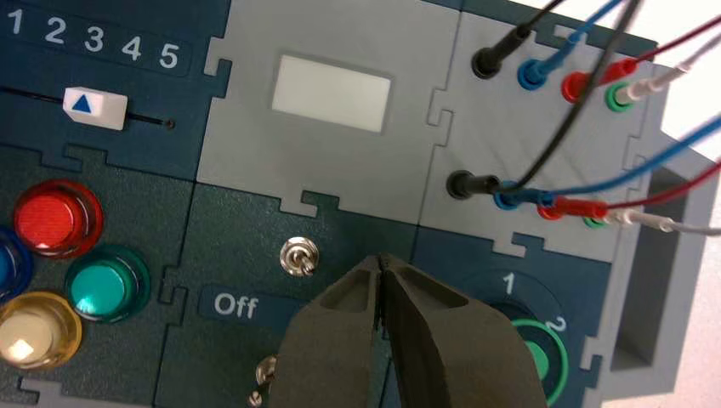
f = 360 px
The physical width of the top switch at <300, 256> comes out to 0.017 metres.
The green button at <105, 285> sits 0.145 metres from the camera.
